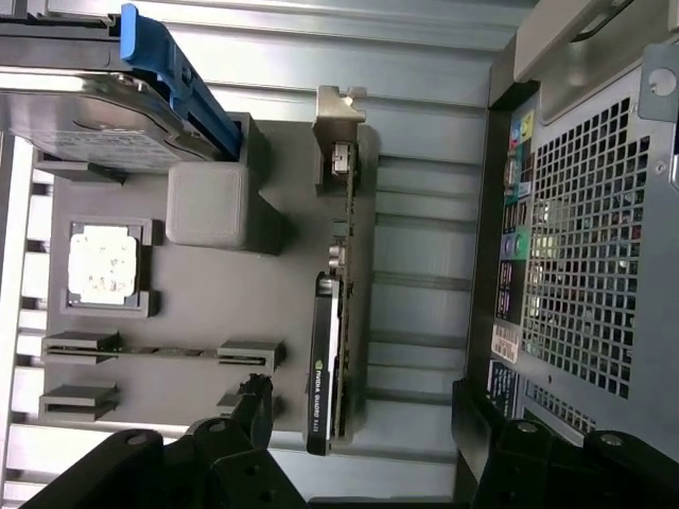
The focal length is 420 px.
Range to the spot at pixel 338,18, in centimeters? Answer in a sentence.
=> In this image, the depth of the spot at pixel 338,18 is roughly 29.0 centimeters.
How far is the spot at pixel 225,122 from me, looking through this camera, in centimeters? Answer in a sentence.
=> From the viewpoint of this photo, the spot at pixel 225,122 is 21.5 centimeters away.
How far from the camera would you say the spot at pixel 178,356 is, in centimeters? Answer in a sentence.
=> In camera coordinates, the spot at pixel 178,356 has a depth of 25.7 centimeters.
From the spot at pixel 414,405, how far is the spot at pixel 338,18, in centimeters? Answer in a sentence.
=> Between the spot at pixel 414,405 and the spot at pixel 338,18, the distance is 27.5 centimeters.
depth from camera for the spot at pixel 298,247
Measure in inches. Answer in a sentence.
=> From the lens, the spot at pixel 298,247 is about 11.2 inches away.
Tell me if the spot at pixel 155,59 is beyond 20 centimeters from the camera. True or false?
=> false
